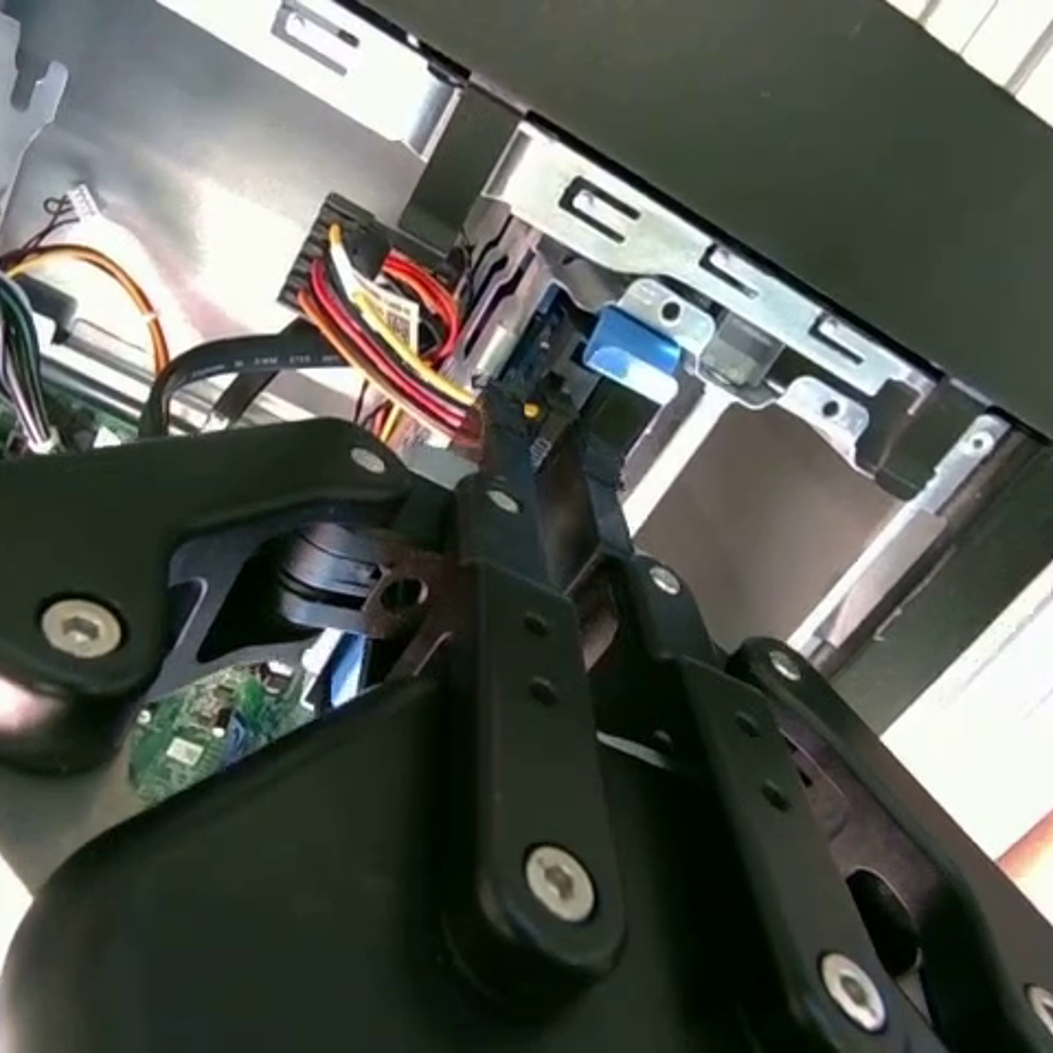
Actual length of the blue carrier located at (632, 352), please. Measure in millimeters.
approx. 16 millimeters
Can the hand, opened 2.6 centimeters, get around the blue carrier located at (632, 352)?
yes
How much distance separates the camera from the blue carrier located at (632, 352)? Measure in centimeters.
approx. 14.7 centimeters
